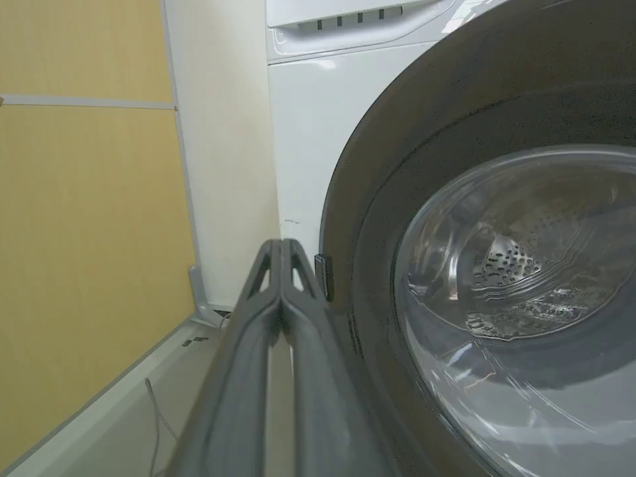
### how far away is the spot at pixel (72, 119) from the camera in this shot
Options: 38 inches | 26 inches
26 inches

### From the camera, how far is the spot at pixel (160, 404)?
Options: 34 inches | 23 inches
34 inches

### How much extra distance from the camera does the spot at pixel (173, 28) have compared with the spot at pixel (382, 83)?
Options: 22 inches | 43 inches
22 inches

### I want to know how far the spot at pixel (382, 83) is from the spot at pixel (160, 404).
Options: 81 inches | 55 inches | 26 inches | 38 inches
38 inches

### Which of these two is further from the camera: the spot at pixel (229, 54), the spot at pixel (204, 320)?
Options: the spot at pixel (229, 54) | the spot at pixel (204, 320)
the spot at pixel (204, 320)

### If I'm looking through this camera, how far away is the spot at pixel (166, 186)?
Options: 38 inches | 61 inches | 154 inches | 97 inches
38 inches

### Judging from the image, how far is the spot at pixel (173, 28) from the spot at pixel (229, 54)?
Options: 8 inches | 17 inches | 4 inches
8 inches

